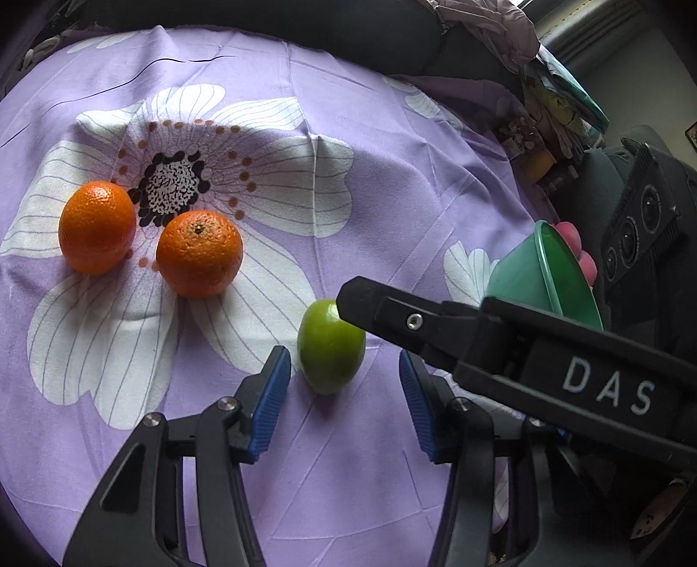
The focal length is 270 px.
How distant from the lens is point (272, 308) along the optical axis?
5.37 inches

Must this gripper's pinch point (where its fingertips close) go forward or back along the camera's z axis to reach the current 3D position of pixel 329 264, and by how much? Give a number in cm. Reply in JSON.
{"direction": "forward", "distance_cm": 3.2}

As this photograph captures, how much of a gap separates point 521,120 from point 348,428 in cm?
66.4

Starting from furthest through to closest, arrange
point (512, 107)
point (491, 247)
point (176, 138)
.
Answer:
point (512, 107)
point (491, 247)
point (176, 138)

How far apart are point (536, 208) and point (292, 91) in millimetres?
569

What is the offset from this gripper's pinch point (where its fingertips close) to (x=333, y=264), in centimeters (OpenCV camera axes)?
(-0.9, -4.8, 3.3)

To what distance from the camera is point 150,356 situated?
0.096m

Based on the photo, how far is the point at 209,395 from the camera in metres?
0.104

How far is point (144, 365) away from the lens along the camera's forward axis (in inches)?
3.65

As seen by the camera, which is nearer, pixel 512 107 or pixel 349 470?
pixel 349 470

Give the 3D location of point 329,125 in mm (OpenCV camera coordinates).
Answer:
(-16, -129, 188)

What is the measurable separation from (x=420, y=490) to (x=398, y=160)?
0.762ft

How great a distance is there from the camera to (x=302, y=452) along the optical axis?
109mm

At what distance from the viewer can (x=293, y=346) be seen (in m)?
0.134

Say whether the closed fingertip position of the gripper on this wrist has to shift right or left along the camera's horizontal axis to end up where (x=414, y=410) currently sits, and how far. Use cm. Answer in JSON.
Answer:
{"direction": "right", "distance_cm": 2.5}

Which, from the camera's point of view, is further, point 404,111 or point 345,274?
point 404,111

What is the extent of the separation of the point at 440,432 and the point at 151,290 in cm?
13.9

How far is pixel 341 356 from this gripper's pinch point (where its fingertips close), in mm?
18

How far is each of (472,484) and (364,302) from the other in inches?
2.79

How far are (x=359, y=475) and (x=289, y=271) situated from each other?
119 mm

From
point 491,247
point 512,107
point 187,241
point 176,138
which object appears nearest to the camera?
point 187,241

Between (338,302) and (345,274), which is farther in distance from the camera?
(345,274)

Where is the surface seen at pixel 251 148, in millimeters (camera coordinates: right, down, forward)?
(-60, -84, 142)

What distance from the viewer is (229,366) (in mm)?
114

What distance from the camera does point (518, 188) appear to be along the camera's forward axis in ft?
1.523

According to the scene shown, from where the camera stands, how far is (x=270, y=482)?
0.313ft

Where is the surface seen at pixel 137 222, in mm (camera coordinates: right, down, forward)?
(-119, -36, 112)
